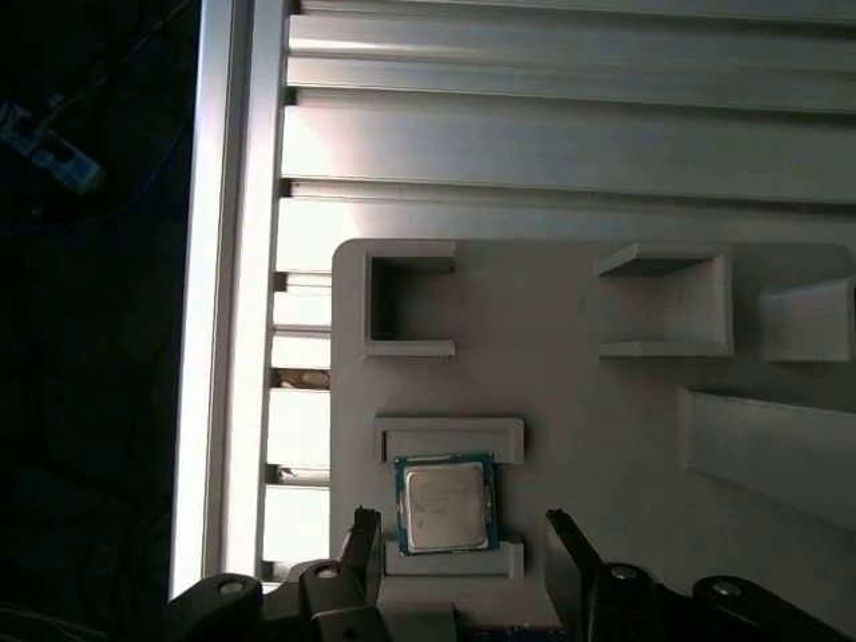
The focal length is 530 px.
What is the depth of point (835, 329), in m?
0.181
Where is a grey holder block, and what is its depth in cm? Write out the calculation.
Location: (807, 321)
Edges: (807, 286), (807, 360)
Span in the image = 360 - 286 = 74 px
Physical span: about 2.7 cm
Depth = focal length * physical span / span in the image = 530 * 2.7 / 74 = 19.3 cm
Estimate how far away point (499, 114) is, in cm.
22.5
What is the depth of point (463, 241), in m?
0.216
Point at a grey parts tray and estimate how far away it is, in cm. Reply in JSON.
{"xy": [566, 348], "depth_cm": 21.4}
